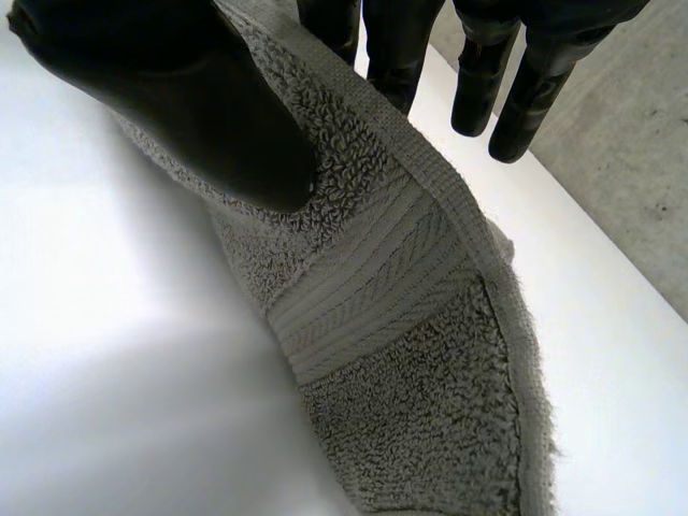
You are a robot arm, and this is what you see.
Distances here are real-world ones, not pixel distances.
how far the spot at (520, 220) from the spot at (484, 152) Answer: 5.4 inches
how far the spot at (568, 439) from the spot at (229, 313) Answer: 12.4 inches
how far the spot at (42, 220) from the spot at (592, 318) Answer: 21.8 inches
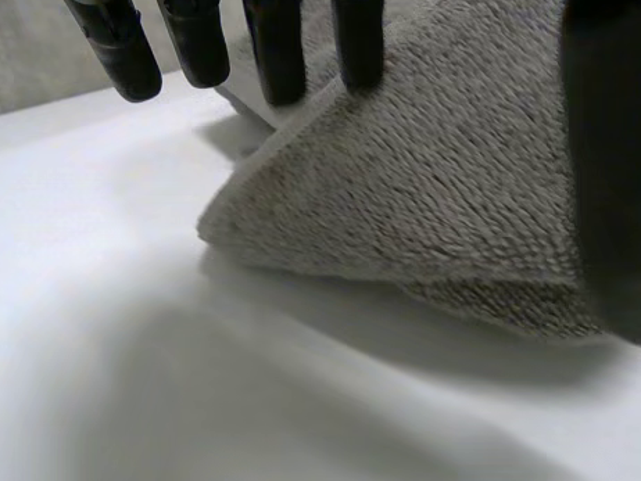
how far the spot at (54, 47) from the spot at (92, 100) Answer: 2.6 inches
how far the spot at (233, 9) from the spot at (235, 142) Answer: 12.1 inches
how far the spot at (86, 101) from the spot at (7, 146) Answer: 4.6 inches
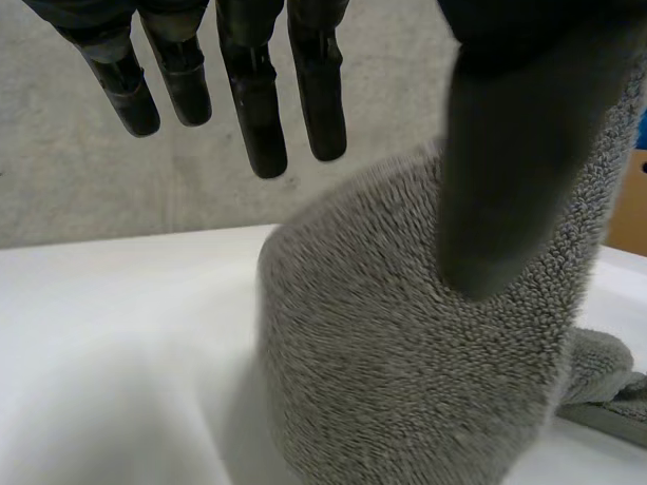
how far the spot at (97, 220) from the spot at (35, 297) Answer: 7.1 inches
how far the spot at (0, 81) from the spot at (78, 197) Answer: 6.5 inches
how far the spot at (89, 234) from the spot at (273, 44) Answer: 16.2 inches
